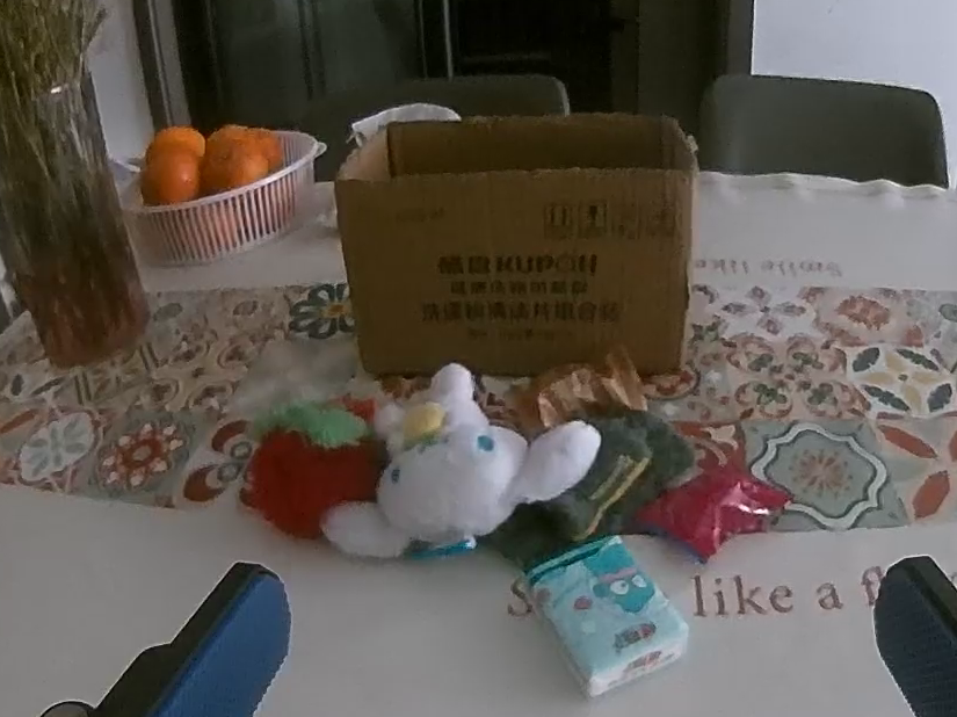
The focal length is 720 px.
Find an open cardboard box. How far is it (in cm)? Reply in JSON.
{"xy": [519, 246], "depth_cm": 44.9}
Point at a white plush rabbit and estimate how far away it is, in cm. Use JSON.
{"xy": [455, 478], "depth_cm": 34.7}
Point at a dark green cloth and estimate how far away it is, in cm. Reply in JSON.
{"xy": [617, 472], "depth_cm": 38.5}
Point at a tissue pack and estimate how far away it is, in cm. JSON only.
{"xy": [617, 623], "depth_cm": 30.5}
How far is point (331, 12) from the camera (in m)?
1.598
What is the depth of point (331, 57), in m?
1.667
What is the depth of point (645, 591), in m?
0.320
